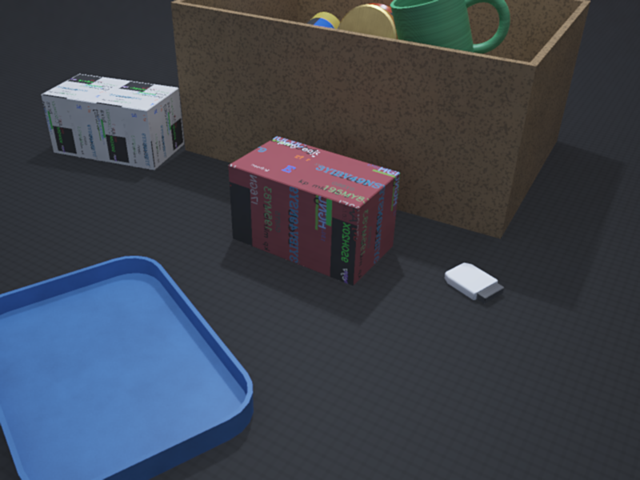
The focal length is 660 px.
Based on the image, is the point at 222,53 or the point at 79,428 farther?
the point at 222,53

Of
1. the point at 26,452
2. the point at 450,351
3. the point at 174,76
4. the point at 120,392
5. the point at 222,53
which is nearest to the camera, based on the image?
the point at 26,452

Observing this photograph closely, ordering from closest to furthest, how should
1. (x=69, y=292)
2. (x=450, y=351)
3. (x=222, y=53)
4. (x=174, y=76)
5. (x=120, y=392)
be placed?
(x=120, y=392) < (x=450, y=351) < (x=69, y=292) < (x=222, y=53) < (x=174, y=76)

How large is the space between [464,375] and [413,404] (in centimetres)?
5.0

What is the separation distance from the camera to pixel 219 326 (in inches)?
20.45

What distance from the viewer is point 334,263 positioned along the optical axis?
1.860 feet

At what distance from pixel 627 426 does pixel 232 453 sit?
26.4 centimetres

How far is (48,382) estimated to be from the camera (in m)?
0.462

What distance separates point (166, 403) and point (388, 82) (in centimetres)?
34.9

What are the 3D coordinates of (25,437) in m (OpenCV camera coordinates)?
(-0.189, 0.126, 0.422)

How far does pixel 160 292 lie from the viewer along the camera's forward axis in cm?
54.9

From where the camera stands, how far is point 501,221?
626mm

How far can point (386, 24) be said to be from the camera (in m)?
0.738

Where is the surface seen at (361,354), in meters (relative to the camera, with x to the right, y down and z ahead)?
(0.031, 0.086, 0.497)

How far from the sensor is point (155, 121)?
719mm

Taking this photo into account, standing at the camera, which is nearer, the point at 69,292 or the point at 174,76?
the point at 69,292

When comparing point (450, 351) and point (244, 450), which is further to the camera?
point (450, 351)

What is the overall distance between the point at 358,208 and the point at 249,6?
1.310 ft

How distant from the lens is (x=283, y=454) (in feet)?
1.375

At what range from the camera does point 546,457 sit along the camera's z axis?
42.1 cm

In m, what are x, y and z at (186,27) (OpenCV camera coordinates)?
(-0.141, -0.224, 0.695)

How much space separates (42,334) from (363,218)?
0.266 metres

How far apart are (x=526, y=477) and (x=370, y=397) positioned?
113 millimetres
